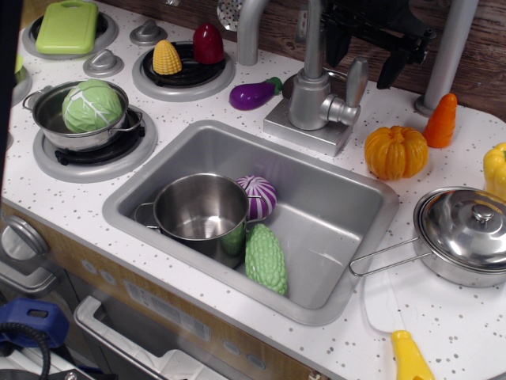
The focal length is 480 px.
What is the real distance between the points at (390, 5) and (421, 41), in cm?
4.3
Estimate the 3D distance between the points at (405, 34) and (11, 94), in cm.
34.3
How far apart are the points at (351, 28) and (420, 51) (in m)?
0.066
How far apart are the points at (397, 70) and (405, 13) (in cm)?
5.0
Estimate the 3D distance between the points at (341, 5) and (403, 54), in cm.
7.0
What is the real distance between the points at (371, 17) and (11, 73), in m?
0.334
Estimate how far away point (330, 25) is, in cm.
44.5
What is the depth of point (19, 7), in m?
0.153
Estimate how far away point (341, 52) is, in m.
0.482
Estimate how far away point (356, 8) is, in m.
0.428
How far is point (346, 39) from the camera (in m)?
0.475
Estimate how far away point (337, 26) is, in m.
0.441
